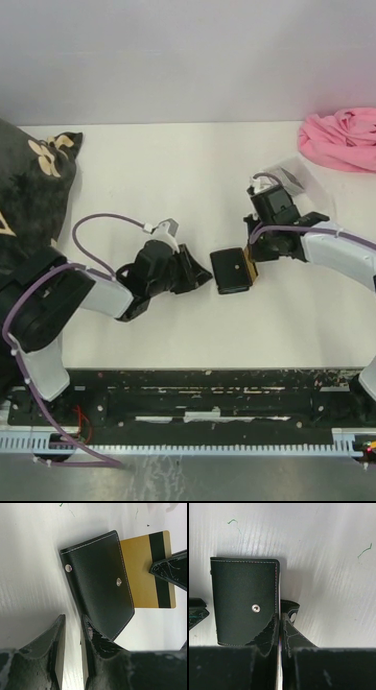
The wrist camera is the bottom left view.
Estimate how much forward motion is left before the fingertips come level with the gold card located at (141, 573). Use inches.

The forward offset of the gold card located at (141, 573) from the gripper's fingertips along the gripper's pointing direction is 2 in.

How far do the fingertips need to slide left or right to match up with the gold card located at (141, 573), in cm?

To line the gripper up with the gold card located at (141, 573), it needs to move 8 cm to the right.

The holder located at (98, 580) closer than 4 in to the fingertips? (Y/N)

Y

